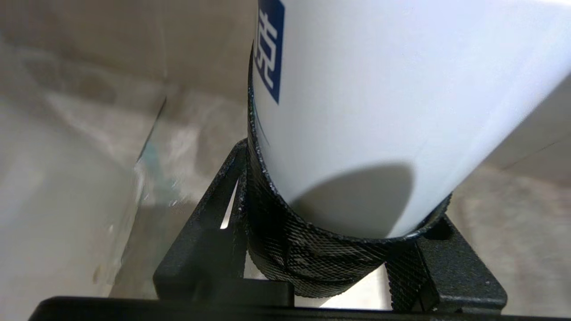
Point (x=230, y=50) appears at a camera distance of 0.347 meters.
The difference in camera distance, point (x=564, y=223) minus point (x=181, y=28), is 0.124 meters.
Point (x=237, y=68) appears at a camera distance of 0.374 meters.
Point (x=230, y=82) and point (x=133, y=280) differ in depth, and the closer of them is point (x=133, y=280).
The range from the camera to point (x=218, y=96) is 0.425 meters.
